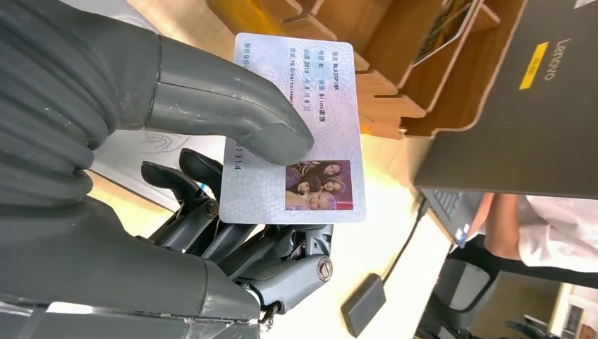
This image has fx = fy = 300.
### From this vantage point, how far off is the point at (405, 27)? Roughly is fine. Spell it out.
twenty-two centimetres

